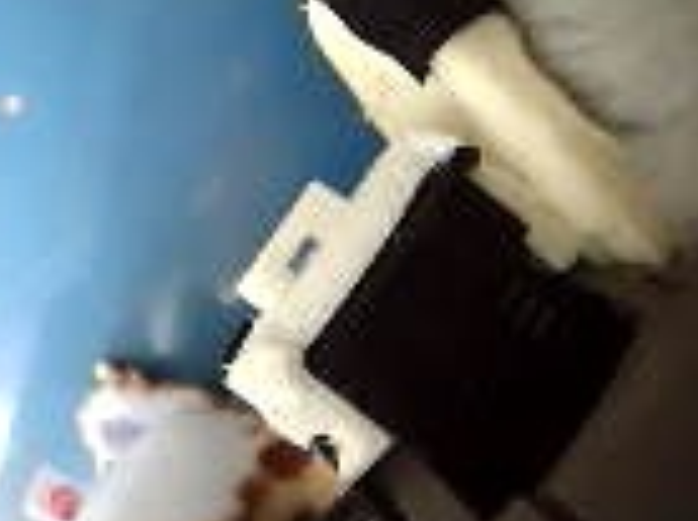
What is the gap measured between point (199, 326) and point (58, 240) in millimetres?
53

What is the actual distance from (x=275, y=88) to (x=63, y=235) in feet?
0.252

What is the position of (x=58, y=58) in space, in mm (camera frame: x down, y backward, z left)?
(-56, -73, 71)

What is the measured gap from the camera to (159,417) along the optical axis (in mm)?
106

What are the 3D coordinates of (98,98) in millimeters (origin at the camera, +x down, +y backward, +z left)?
(-43, -79, 60)

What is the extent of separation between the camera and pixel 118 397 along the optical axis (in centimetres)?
10.7

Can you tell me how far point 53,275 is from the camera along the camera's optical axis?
0.098m

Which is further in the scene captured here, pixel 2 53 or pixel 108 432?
pixel 108 432

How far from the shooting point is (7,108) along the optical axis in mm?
75

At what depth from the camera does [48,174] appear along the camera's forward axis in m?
0.085

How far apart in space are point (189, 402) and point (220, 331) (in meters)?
0.027

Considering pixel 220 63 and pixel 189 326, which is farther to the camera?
pixel 189 326

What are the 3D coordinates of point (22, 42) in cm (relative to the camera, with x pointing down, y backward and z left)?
(-6.3, -6.9, 8.2)

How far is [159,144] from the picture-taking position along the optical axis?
86 millimetres

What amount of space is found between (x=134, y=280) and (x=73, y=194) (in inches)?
1.26

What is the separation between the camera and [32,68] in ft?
0.237

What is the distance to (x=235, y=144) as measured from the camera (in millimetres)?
87

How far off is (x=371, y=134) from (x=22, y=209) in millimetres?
105

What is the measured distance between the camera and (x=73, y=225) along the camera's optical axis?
0.092m

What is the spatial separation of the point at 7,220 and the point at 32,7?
2.73 inches
